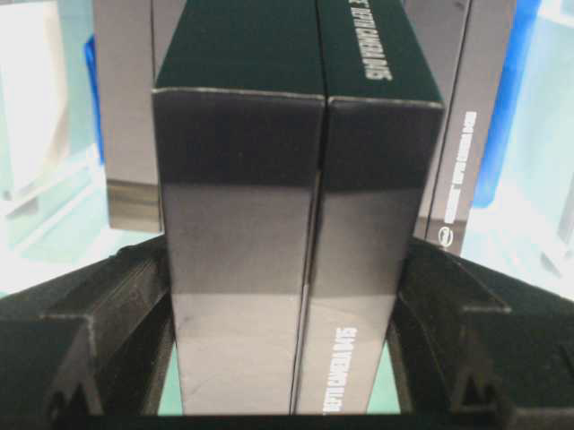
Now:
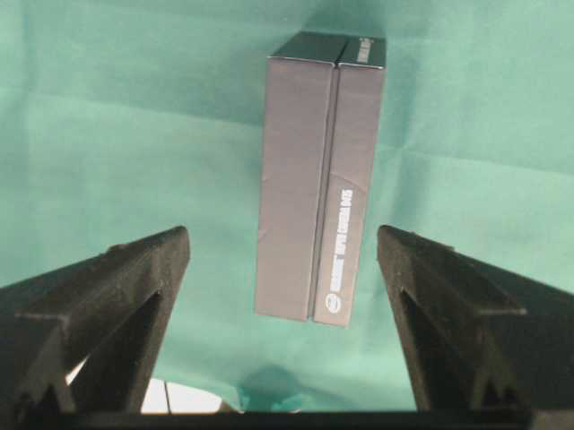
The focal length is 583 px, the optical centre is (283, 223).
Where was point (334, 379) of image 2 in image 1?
out of view
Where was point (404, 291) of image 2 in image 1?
on the gripper
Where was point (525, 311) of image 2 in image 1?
on the gripper
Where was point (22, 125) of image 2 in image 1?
hidden
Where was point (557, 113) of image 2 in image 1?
hidden
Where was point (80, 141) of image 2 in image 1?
hidden
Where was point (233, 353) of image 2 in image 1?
out of view
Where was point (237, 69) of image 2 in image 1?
hidden
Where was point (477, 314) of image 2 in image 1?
on the gripper
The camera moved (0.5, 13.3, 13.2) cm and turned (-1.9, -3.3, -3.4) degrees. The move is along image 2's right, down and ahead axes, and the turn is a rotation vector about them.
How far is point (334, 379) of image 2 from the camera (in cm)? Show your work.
Same point in image 1: out of view, so can't triangulate
Depth ≈ 43.8 cm
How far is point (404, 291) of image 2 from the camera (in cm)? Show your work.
Same point in image 1: it moves with the camera, so can't triangulate
Depth ≈ 13.9 cm
